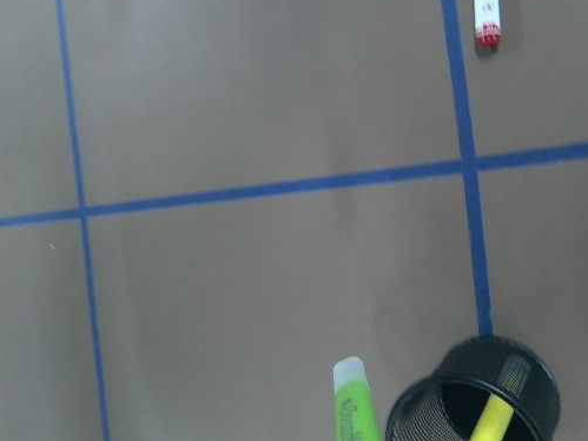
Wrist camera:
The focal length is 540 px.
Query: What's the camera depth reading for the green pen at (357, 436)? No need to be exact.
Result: Roughly 18 centimetres.
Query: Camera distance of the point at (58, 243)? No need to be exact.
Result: Roughly 60 centimetres.
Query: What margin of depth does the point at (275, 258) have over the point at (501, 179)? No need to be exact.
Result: Roughly 10 centimetres.
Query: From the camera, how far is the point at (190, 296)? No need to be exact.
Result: Roughly 51 centimetres.
